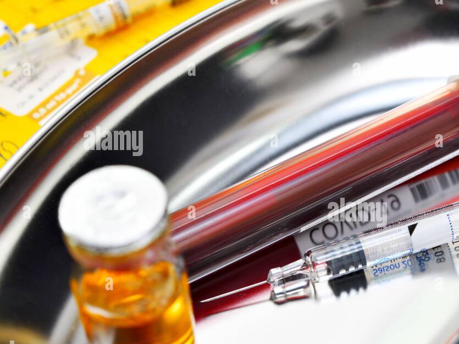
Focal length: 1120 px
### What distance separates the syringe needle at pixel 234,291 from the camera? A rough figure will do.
Approx. 23 centimeters.

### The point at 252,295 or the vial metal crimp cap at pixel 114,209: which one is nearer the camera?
The vial metal crimp cap at pixel 114,209.

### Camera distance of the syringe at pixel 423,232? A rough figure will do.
Approx. 23 centimeters.

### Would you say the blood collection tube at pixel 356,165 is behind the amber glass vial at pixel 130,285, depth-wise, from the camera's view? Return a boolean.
True

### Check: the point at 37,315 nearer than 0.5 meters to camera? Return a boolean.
True

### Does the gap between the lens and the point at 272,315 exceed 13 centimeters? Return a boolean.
True

